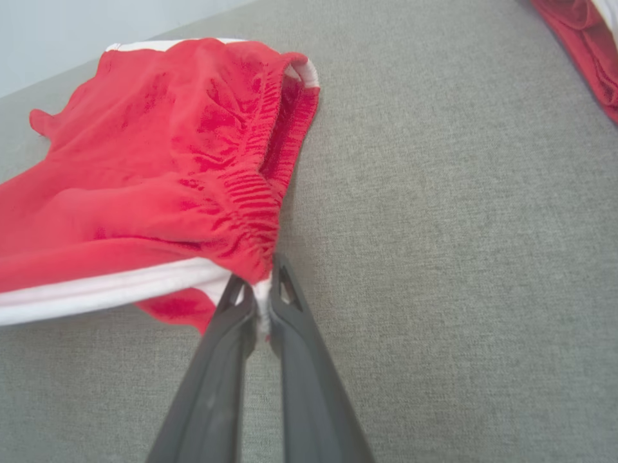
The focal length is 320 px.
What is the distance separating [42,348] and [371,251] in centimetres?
21.6

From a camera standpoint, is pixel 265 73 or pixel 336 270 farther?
pixel 265 73

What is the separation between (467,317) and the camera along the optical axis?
14.9 centimetres

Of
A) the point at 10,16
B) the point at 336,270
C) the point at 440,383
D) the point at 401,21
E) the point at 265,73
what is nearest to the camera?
the point at 440,383

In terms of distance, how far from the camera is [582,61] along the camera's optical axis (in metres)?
0.198

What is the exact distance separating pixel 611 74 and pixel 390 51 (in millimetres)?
126

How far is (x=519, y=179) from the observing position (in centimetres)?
17.5

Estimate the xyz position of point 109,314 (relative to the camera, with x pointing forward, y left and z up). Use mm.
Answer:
(179, 123, -51)

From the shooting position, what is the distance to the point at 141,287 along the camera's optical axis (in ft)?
0.400

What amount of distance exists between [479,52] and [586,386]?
203mm

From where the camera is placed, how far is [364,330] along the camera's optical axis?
15.4 centimetres

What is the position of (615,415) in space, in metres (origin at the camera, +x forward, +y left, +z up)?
(0.123, -0.121, -0.072)

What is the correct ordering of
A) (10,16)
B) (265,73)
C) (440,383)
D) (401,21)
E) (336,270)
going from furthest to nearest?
(10,16) → (401,21) → (265,73) → (336,270) → (440,383)

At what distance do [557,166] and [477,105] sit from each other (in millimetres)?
56

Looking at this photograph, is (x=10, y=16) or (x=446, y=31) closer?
(x=446, y=31)

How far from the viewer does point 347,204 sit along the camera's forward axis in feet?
0.603

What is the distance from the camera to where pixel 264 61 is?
0.690 feet

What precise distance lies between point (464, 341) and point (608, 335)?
0.057 meters

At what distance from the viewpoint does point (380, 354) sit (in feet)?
0.486

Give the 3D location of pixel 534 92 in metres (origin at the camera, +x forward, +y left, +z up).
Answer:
(0.199, -0.131, 0.081)

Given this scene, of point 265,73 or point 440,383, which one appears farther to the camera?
point 265,73

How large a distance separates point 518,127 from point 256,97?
15.4 cm

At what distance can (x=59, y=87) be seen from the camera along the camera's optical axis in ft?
1.097
